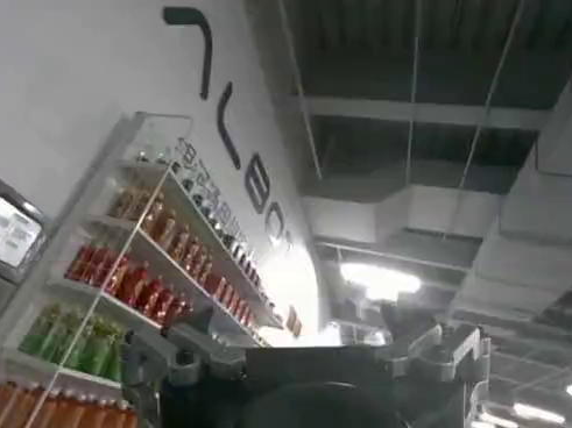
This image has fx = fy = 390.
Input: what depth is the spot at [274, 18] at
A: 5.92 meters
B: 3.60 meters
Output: B
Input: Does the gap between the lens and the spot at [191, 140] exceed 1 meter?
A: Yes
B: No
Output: A
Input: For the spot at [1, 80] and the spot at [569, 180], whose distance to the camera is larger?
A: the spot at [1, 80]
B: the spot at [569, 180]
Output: B
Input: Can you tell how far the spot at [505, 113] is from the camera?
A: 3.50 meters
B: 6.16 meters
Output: A
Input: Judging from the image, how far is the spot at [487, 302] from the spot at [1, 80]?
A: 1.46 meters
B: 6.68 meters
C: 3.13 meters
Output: B
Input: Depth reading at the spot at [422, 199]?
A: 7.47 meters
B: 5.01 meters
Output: B
